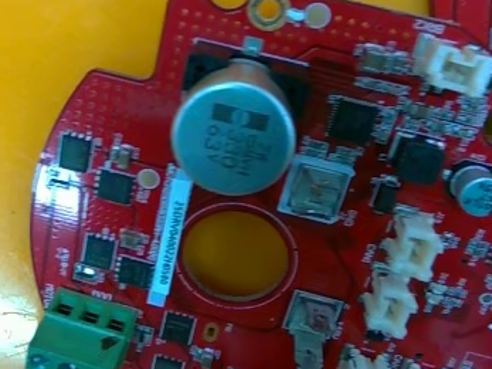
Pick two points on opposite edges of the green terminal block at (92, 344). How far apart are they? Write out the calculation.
Real size ≈ 1.7 cm
Endpoints: (38, 326), (125, 355)
Size in the image = sqrt((125 - 38)^2 + (355 - 326)^2) = 92 px
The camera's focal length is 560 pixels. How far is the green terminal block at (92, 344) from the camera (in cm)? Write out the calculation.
Depth = focal length * real size / size in the image = 560 * 1.7 / 92 = 10.3 cm
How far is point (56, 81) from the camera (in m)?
0.097
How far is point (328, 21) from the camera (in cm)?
8.7
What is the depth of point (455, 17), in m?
0.091
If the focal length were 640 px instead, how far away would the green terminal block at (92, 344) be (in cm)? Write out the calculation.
Depth = focal length * real size / size in the image = 640 * 1.7 / 92 = 11.8 cm
